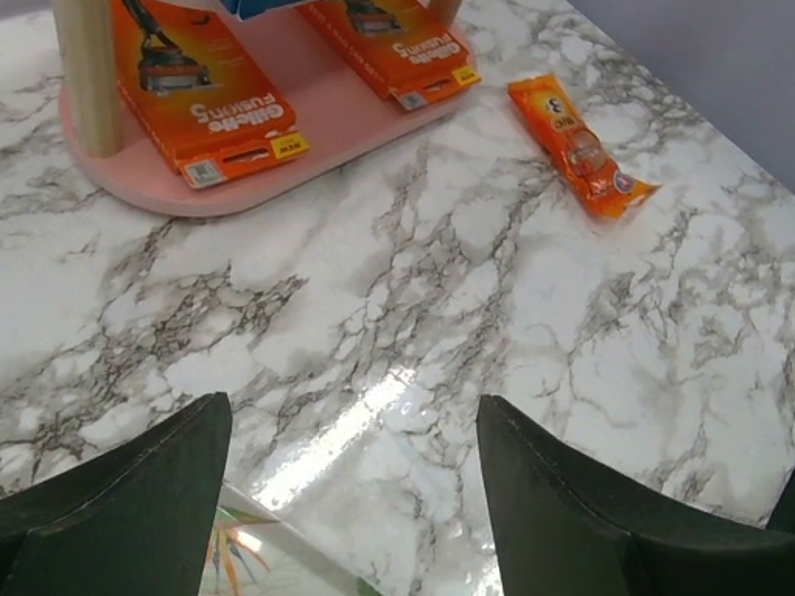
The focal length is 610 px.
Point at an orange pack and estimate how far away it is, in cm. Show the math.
Position in the image: (609, 192)
Edge pixels: (515, 83), (629, 206)
Size in pixels = sqrt((629 - 515)^2 + (206 - 83)^2) = 168 px
Real size ≈ 16.8 cm
Distance = focal length * real size / size in pixels = 610 * 16.8 / 168 = 61.0 cm
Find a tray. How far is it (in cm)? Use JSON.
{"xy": [259, 562], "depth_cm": 35.0}
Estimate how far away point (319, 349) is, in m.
0.43
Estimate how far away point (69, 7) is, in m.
0.32
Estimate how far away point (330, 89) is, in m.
0.52
